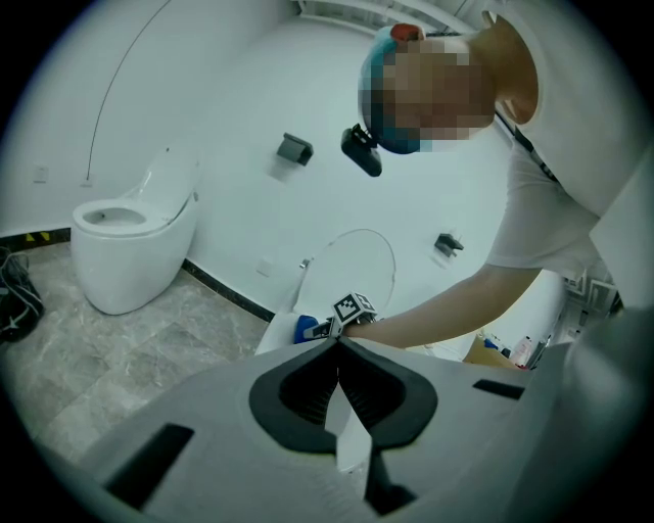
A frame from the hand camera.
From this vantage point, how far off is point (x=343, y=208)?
85.9 centimeters
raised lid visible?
Yep
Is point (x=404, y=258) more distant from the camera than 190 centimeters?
Nope
